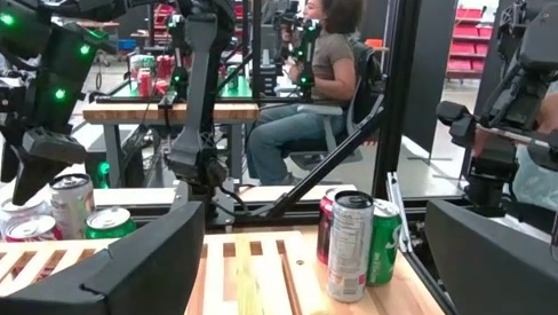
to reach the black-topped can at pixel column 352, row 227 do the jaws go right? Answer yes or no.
yes
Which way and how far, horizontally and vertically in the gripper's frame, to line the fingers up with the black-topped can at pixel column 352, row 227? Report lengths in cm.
right: 8.1 centimeters / down: 21.1 centimeters
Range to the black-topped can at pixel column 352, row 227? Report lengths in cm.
50.6 centimeters
